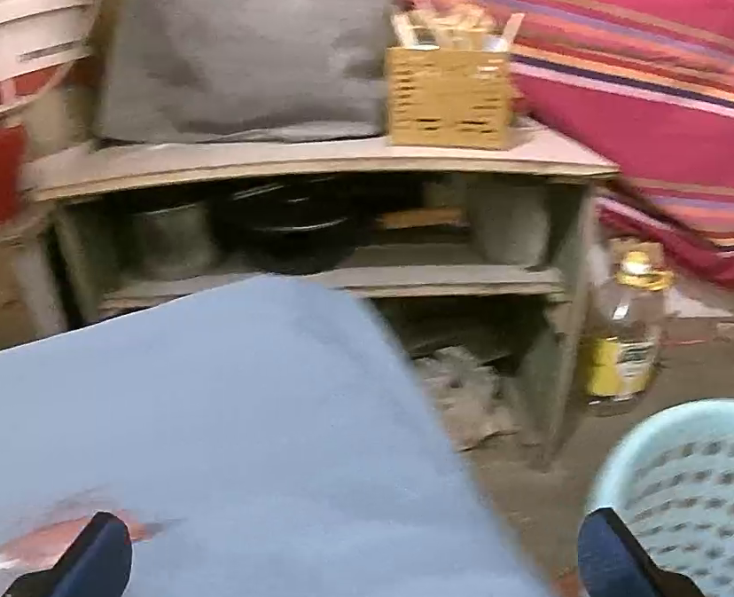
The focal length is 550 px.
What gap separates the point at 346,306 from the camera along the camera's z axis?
1.573 ft

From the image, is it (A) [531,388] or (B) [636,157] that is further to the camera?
(B) [636,157]

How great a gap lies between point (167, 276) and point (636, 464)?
0.738 metres

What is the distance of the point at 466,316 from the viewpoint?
3.482ft

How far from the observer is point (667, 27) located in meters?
0.900

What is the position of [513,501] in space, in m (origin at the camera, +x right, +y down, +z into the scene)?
(0.255, 0.343, 0.872)

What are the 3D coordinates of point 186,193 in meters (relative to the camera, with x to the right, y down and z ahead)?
(-0.278, -0.168, 0.814)

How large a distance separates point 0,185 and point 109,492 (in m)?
0.601

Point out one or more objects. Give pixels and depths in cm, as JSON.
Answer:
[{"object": "blue cloth", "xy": [210, 437], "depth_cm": 30.9}]

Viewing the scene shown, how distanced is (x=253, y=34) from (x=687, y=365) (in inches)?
47.75

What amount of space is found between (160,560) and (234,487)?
0.058 meters

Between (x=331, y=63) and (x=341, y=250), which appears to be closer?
(x=331, y=63)

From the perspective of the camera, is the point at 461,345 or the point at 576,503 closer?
the point at 576,503

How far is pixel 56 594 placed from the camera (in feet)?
0.224

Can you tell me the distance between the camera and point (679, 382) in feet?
3.771

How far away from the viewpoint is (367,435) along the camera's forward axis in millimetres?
308

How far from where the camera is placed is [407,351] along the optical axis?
3.121 feet

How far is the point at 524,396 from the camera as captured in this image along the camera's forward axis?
984 millimetres
